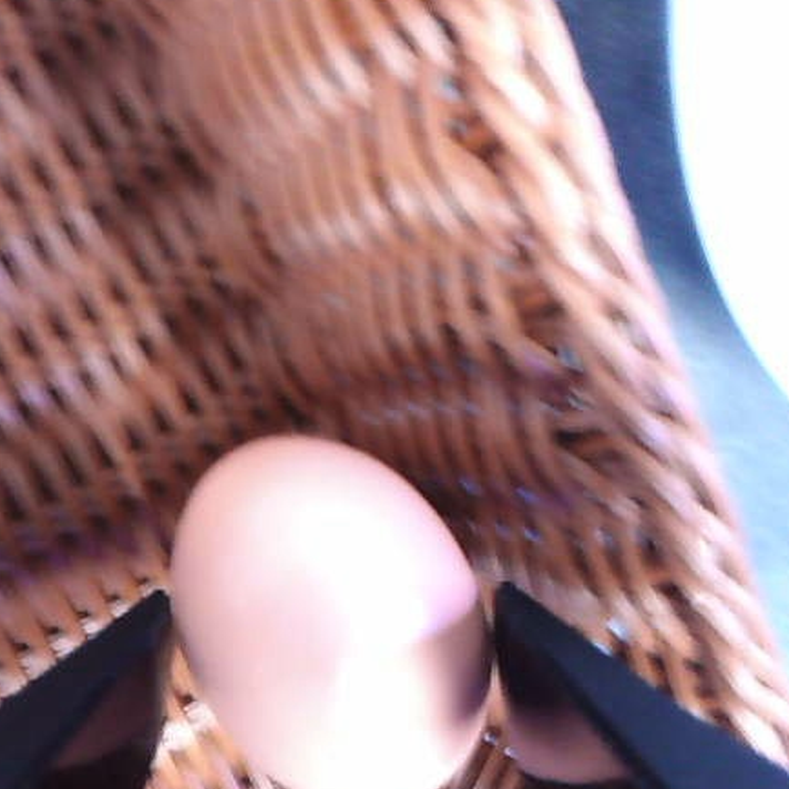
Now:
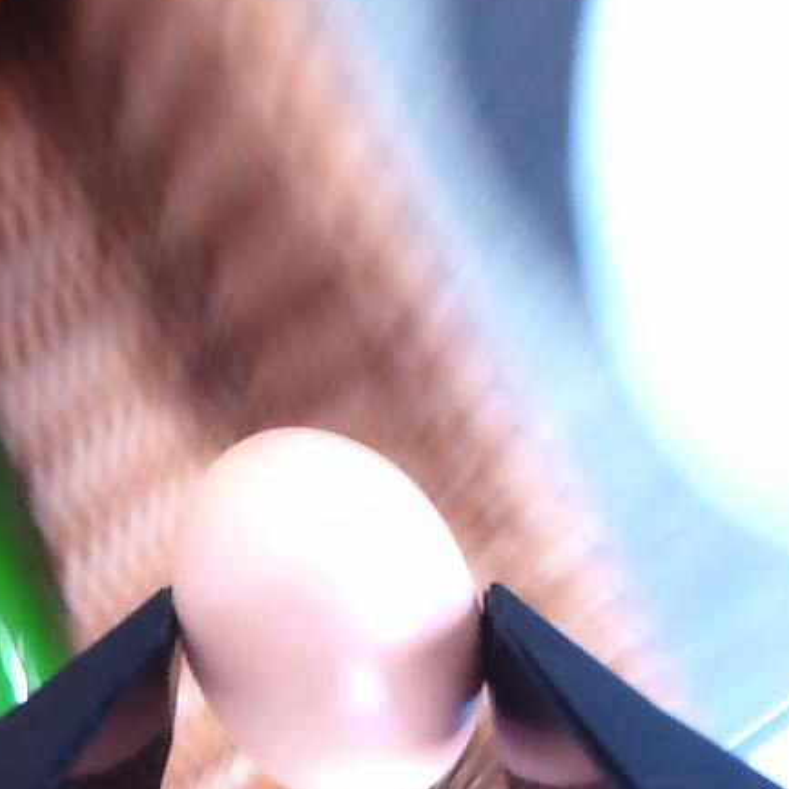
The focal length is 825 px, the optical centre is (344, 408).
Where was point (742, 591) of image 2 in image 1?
out of view
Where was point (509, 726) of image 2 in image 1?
on the gripper
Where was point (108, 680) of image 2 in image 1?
on the gripper
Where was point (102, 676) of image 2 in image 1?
on the gripper
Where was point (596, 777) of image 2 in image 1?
on the gripper
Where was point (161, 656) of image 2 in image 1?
on the gripper
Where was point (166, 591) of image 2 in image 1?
on the gripper
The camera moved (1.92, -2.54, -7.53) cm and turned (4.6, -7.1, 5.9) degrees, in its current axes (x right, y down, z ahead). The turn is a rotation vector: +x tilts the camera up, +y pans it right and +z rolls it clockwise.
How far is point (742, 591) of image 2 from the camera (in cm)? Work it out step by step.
Match in image 1: out of view, so can't triangulate
Depth by eye ≈ 25.7 cm
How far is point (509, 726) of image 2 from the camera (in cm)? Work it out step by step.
Match in image 1: it moves with the camera, so can't triangulate
Depth by eye ≈ 10.8 cm
